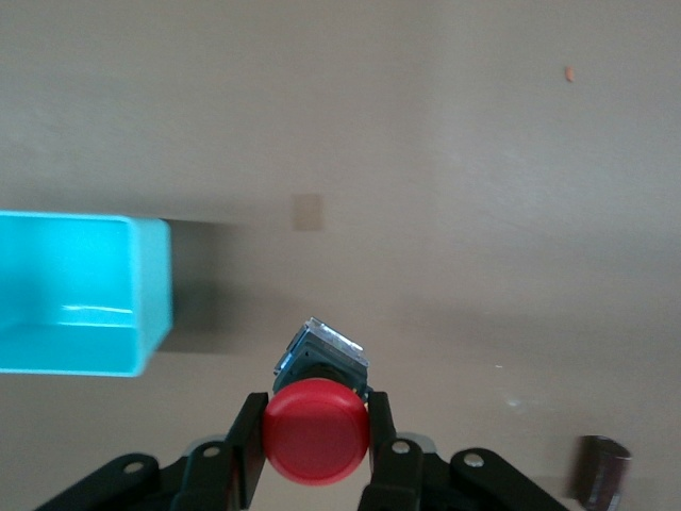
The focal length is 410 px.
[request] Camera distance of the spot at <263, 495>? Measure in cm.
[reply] 37.3 cm.
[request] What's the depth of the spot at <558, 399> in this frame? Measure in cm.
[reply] Approximately 36.3 cm.
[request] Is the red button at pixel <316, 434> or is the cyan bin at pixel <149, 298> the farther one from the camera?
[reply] My answer is the cyan bin.
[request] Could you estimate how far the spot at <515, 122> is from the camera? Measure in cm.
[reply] Roughly 31.9 cm from the viewpoint.
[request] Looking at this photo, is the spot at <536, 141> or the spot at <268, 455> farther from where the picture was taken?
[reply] The spot at <536, 141> is more distant.
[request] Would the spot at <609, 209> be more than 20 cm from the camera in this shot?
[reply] Yes
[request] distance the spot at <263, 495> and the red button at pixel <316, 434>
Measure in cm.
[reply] They're about 28.7 cm apart.
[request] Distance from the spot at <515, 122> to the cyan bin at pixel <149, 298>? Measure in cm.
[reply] Estimated: 30.3 cm.
